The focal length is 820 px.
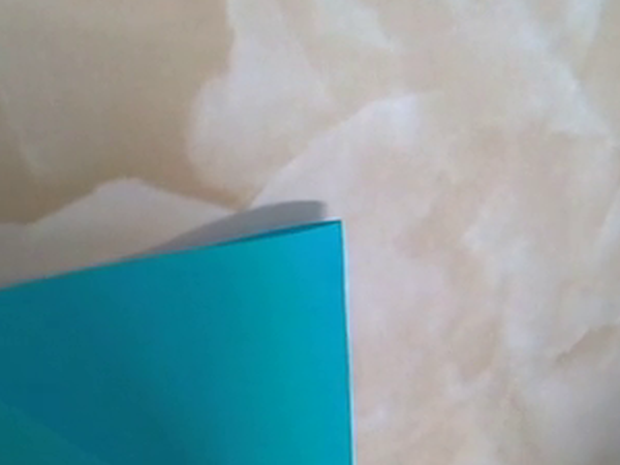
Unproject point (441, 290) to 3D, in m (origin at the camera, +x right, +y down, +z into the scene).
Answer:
(0.019, 0.009, 0.122)

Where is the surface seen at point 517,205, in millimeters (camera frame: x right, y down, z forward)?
(32, -4, 134)

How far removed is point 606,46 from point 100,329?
107 millimetres

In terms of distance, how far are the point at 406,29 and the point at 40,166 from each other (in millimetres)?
55

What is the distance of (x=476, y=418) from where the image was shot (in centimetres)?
13.3

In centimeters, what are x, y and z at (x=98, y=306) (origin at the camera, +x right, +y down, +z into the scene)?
(-2.1, 0.7, 7.8)

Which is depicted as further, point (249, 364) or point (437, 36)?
point (437, 36)

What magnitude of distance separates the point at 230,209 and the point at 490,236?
52mm

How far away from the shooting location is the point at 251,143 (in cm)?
9.3

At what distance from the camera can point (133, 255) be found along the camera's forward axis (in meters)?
0.083

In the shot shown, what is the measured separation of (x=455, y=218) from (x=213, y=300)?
48 mm

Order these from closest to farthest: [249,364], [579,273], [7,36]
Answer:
[7,36], [249,364], [579,273]

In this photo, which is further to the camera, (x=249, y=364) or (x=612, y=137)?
(x=612, y=137)

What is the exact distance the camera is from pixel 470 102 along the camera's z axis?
0.122m

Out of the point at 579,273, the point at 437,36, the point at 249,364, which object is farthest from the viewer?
the point at 579,273

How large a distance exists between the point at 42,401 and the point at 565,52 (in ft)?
0.335

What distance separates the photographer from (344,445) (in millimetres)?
105

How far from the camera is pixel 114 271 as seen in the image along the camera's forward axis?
80 millimetres

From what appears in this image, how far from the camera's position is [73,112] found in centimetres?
7.7

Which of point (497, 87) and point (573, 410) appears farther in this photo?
point (573, 410)

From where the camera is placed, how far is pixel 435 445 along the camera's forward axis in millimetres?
125

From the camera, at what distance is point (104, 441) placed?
0.259 feet

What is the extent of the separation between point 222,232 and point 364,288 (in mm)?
26
